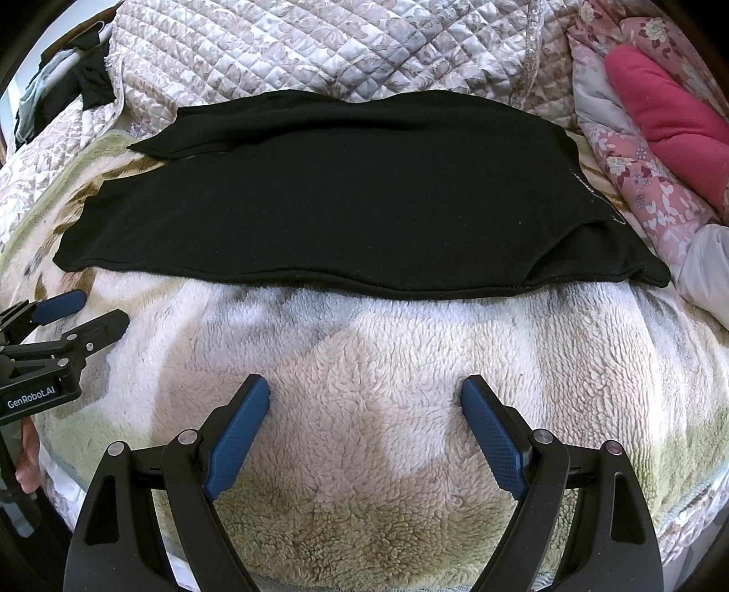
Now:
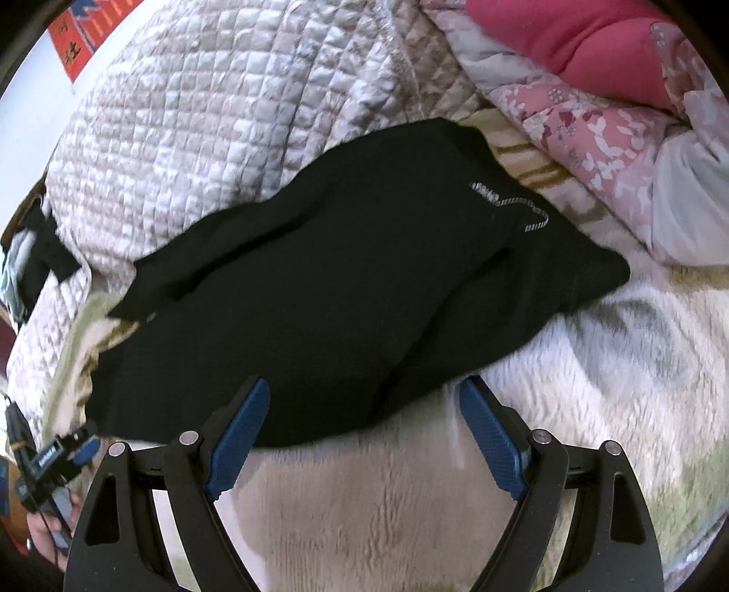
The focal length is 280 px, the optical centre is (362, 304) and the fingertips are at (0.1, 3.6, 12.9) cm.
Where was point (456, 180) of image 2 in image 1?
[558, 167]
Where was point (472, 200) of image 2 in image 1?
[576, 182]
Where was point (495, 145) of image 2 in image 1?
[581, 162]
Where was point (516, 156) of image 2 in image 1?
[595, 177]
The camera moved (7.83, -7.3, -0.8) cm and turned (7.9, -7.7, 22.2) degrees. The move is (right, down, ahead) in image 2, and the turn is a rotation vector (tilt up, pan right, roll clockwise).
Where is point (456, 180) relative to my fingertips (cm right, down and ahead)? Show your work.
In image 1: (558, 167)
Lens distortion: too large to triangulate
Estimated depth: about 18.9 cm
Right of the camera: about 7.1 cm
Down from the camera: about -9.4 cm
From the fingertips = (right, down, depth) - fingertips = (7.1, -9.4, 18.9) - (0.1, 3.6, 12.9) = (7.0, -13.0, 6.0) cm
Between the fingers? no
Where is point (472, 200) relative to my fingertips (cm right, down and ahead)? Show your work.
In image 1: (576, 182)
Lens distortion: too large to triangulate
Estimated depth: about 16.6 cm
Right of the camera: about 7.2 cm
Down from the camera: about -6.9 cm
From the fingertips = (right, down, depth) - fingertips = (7.2, -6.9, 16.6) - (0.1, 3.6, 12.9) = (7.1, -10.5, 3.7) cm
Between the fingers? no
